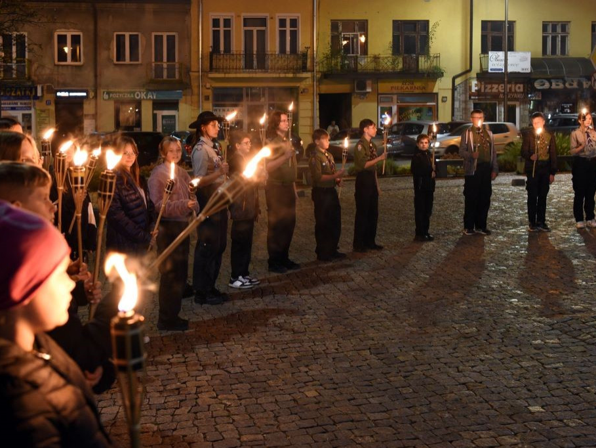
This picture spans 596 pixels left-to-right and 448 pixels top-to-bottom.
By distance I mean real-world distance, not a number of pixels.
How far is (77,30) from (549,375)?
41454mm

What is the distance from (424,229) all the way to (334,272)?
116 inches

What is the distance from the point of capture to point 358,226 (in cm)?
1290

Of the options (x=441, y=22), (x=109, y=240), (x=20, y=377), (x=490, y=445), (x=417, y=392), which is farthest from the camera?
(x=441, y=22)

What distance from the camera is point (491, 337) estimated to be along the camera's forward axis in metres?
7.89

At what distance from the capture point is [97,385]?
342 centimetres

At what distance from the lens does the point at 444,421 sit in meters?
5.72

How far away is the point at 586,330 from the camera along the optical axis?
316 inches

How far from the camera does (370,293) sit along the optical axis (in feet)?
32.6

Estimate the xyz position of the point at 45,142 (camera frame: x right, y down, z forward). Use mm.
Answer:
(-1873, -601, 6880)

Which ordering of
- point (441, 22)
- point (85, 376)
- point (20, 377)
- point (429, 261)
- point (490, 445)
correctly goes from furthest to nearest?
point (441, 22) > point (429, 261) > point (490, 445) > point (85, 376) > point (20, 377)

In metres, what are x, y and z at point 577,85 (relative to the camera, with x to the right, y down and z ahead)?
(14.37, -7.09, 47.53)

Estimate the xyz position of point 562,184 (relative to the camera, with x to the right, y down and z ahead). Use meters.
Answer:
(6.37, -0.94, 22.33)

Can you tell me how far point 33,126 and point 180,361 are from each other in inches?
1584

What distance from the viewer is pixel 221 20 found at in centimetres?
4576

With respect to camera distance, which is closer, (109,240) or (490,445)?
(490,445)

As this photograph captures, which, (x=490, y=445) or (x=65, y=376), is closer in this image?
(x=65, y=376)

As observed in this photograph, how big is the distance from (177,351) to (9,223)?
18.1ft

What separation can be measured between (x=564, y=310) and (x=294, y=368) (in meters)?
3.25

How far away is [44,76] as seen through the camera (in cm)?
4497

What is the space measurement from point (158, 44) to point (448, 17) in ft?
48.0

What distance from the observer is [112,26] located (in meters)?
45.2

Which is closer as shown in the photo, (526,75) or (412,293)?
(412,293)
